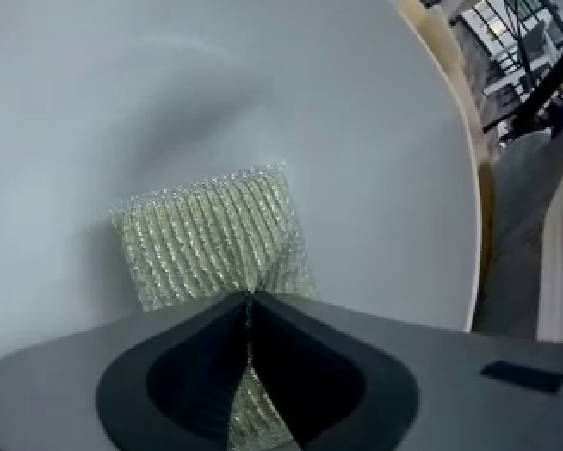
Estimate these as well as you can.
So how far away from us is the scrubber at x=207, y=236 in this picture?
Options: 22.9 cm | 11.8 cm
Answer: 11.8 cm
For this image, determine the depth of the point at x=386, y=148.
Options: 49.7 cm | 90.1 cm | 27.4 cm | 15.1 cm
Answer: 15.1 cm
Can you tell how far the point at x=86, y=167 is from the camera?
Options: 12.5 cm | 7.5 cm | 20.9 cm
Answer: 12.5 cm
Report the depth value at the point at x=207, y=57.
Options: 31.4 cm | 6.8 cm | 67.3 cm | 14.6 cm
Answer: 14.6 cm
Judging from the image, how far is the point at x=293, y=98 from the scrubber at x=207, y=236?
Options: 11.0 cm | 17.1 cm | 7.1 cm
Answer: 11.0 cm
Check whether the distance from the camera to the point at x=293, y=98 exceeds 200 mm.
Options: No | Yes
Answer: No
